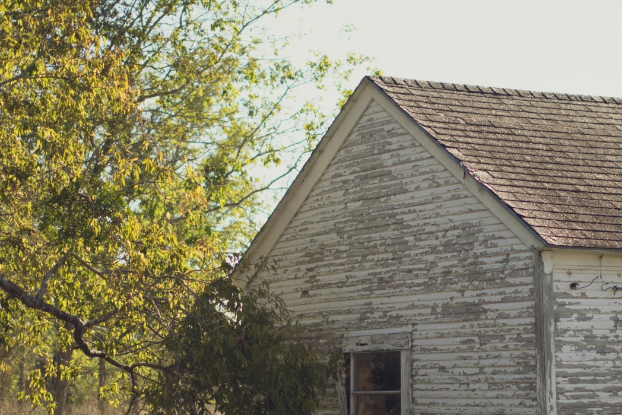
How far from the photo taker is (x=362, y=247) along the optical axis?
1407 cm

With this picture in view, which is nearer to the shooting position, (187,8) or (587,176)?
(587,176)

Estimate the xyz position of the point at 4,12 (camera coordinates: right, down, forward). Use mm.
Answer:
(-3300, -2105, 13107)

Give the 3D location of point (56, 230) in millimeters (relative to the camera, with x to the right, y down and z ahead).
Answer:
(-2957, 278, 13906)

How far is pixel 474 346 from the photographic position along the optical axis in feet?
40.5

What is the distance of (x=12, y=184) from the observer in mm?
13248

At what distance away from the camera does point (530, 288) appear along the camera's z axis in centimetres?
1175

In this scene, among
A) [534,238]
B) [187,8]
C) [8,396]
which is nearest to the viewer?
[534,238]

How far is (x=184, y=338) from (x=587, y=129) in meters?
5.75

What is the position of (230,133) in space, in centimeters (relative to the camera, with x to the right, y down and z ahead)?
(-170, -157, 2521)

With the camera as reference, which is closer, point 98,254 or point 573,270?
point 573,270

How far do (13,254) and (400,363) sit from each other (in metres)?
4.67

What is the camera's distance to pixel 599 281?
11.8 m

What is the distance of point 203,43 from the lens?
24.2m

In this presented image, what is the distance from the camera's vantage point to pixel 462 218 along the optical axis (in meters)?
12.7

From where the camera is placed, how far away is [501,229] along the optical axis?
1214cm

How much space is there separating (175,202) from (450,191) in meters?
6.55

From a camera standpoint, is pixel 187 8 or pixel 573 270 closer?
pixel 573 270

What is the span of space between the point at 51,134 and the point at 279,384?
3.83 metres

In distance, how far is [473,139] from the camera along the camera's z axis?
13472mm

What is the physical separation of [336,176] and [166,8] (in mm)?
9298

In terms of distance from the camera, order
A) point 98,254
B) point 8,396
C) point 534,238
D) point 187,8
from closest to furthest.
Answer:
point 534,238, point 98,254, point 187,8, point 8,396

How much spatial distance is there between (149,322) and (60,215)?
157 cm
